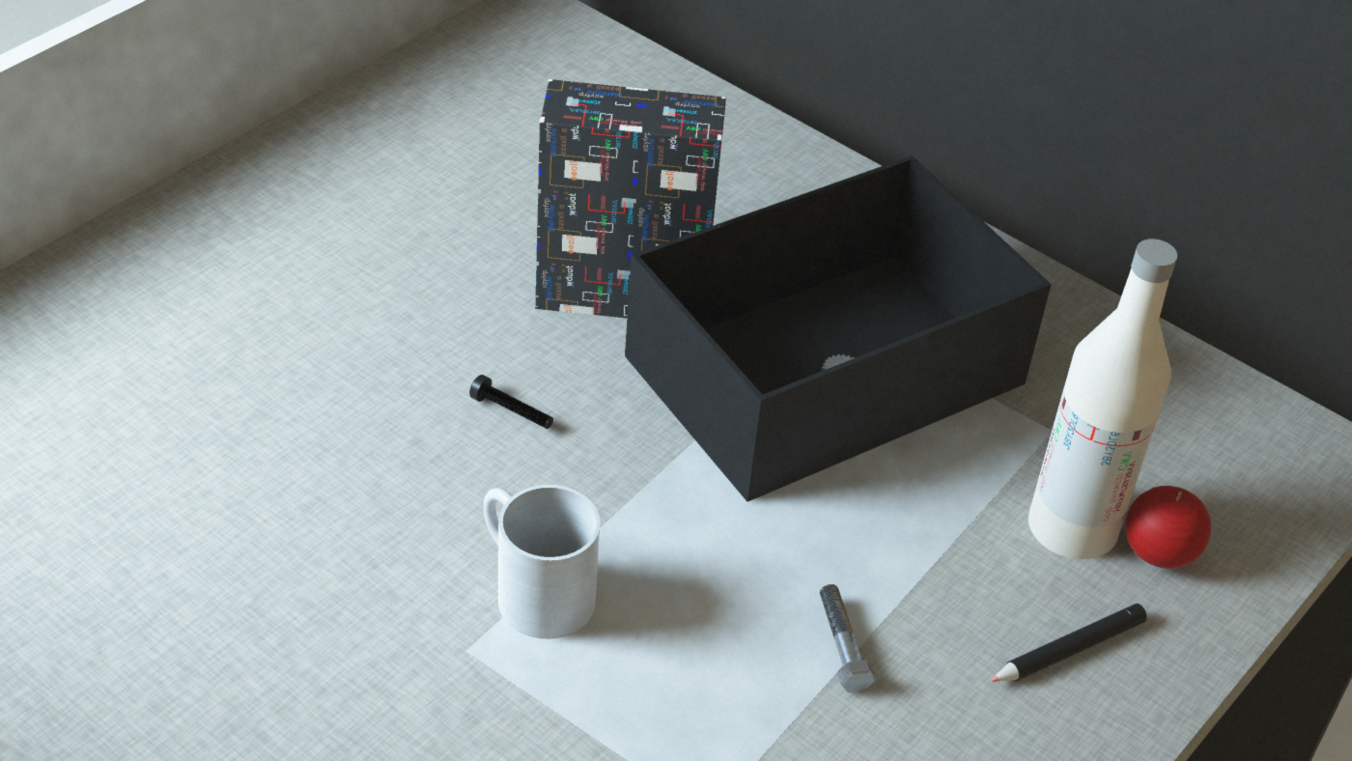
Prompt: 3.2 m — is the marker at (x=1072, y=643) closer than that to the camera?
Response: yes

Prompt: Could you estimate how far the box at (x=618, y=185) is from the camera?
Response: Around 1.73 m.

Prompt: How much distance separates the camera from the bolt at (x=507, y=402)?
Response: I'd estimate 1.72 m.

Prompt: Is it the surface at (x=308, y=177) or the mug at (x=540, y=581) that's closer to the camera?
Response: The mug at (x=540, y=581), I think.

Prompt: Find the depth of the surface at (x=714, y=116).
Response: I'd estimate 1.71 m.

